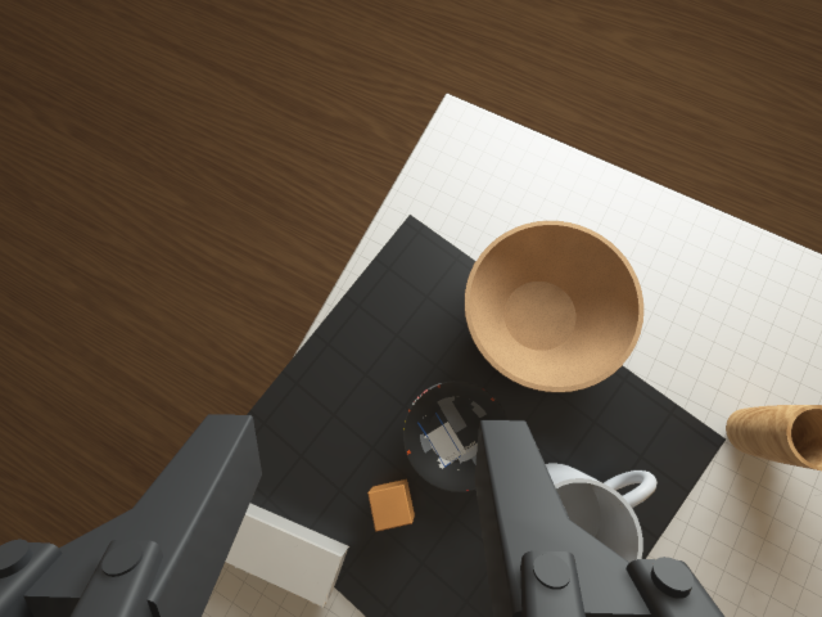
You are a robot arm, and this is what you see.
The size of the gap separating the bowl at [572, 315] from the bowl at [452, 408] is 26 millimeters.
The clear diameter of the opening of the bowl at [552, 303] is 143 millimeters.
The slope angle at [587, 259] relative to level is 58°.
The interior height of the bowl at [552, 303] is 58 millimeters.
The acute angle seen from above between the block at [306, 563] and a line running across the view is 20°.
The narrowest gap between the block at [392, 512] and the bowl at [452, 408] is 16 millimeters.
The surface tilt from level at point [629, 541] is 90°.
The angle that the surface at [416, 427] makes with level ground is 53°.
